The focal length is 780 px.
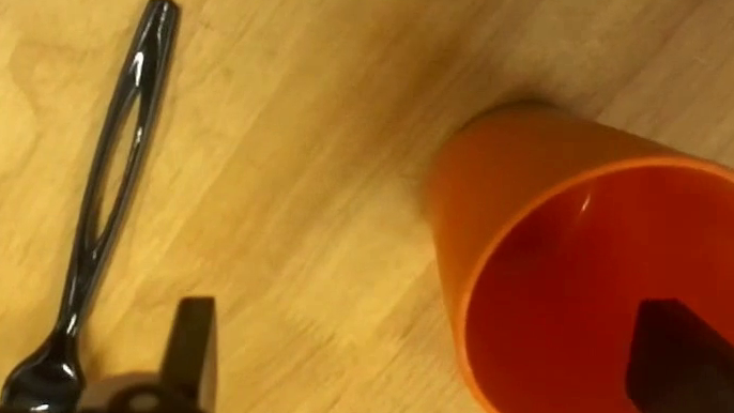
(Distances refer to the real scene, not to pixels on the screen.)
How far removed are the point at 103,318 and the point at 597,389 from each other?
15.7cm

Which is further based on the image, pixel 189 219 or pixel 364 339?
pixel 364 339

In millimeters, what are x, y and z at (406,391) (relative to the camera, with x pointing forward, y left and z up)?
(286, -14, -67)

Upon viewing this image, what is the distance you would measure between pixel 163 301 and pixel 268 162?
0.200 feet

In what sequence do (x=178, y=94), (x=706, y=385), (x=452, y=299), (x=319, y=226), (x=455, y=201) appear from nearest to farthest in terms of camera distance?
(x=706, y=385) < (x=452, y=299) < (x=455, y=201) < (x=178, y=94) < (x=319, y=226)

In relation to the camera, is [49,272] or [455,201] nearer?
[455,201]

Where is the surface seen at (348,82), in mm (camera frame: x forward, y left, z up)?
(240, 6, 37)

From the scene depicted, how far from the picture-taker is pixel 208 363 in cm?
13.0

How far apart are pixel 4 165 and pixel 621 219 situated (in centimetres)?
18.8

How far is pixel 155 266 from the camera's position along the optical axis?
254 millimetres

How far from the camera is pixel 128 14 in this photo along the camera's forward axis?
0.732 feet

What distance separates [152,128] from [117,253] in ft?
0.146

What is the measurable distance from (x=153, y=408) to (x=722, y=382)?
9.3cm

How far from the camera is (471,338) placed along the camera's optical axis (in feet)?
0.633

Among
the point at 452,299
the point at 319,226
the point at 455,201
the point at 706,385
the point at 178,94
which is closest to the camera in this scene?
the point at 706,385

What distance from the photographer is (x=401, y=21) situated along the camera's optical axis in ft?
0.773

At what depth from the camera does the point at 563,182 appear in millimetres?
170

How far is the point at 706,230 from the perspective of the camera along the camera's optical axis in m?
0.206

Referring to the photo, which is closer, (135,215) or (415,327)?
(135,215)

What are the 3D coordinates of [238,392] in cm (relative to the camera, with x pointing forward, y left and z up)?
(27.6, 4.6, -6.7)

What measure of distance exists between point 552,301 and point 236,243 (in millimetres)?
101

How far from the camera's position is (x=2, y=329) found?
0.254 m

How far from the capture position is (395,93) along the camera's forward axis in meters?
0.243
